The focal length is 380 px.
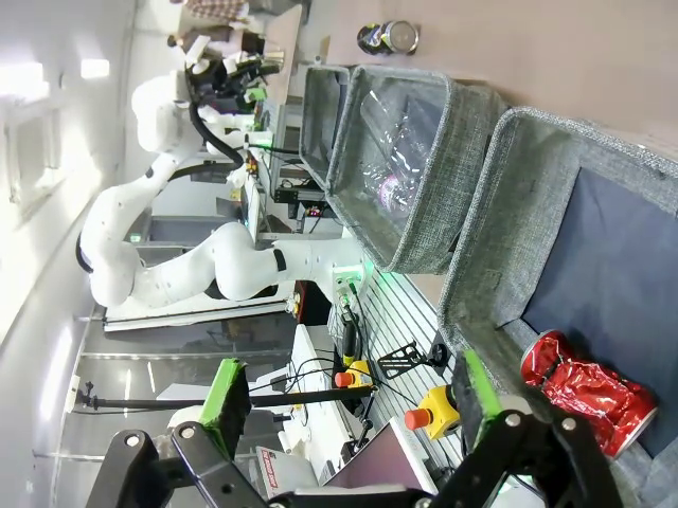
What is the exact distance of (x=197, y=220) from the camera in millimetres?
5535

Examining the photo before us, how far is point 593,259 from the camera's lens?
276 millimetres

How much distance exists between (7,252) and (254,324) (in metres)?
2.729

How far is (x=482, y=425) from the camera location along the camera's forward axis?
3.85 inches

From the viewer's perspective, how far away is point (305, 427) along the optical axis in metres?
1.173

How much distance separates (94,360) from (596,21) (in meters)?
3.979

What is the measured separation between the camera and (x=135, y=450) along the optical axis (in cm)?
8.2

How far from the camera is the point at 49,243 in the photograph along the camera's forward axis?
2.751 meters

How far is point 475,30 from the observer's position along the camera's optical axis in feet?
1.355

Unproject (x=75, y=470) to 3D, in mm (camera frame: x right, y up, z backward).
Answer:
(-2189, -1734, -2301)

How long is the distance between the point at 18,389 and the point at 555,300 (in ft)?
10.733

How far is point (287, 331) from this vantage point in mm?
4349

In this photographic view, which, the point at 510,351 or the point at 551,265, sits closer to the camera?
the point at 551,265

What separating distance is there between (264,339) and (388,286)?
11.265 ft

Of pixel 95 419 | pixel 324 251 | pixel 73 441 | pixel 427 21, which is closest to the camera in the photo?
pixel 427 21

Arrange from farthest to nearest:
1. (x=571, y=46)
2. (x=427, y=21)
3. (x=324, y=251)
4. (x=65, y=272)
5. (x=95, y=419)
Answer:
(x=65, y=272) > (x=95, y=419) > (x=324, y=251) > (x=427, y=21) > (x=571, y=46)

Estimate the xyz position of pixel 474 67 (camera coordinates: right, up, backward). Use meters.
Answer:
(0.170, 0.246, -0.424)

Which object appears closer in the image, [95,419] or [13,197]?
[13,197]

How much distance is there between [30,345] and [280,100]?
2718mm

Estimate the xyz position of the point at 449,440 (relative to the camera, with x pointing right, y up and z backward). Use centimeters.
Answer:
(21.2, -34.7, -66.6)

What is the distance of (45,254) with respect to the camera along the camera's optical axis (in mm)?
2666

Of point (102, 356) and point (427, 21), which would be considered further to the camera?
point (102, 356)

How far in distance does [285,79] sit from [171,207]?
3.720 metres
